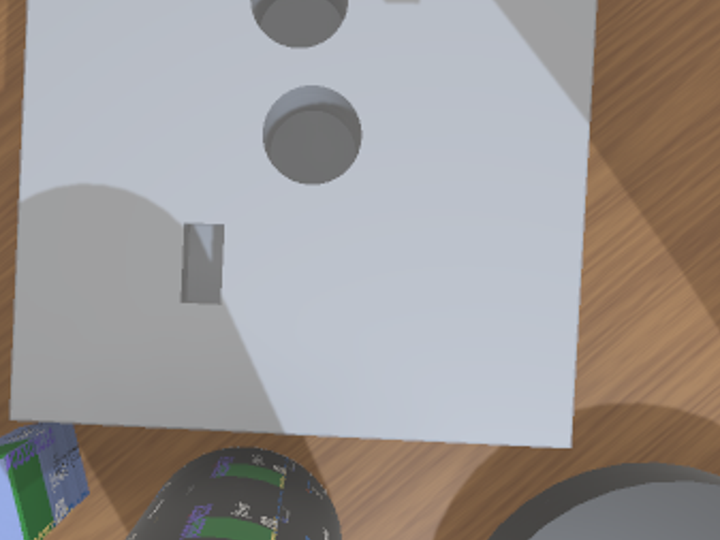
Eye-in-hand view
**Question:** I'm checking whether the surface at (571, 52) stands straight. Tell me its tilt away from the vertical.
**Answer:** 90°.

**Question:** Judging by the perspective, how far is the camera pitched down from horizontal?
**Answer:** 88°.

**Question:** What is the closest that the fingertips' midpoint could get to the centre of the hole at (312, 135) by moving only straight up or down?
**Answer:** 6.6 cm.

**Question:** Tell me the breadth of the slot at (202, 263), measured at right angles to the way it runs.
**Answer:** 0.9 cm.

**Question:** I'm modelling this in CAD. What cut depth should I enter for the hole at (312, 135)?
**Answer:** 3.6 cm.

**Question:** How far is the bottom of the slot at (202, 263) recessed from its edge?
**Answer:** 1.0 cm.

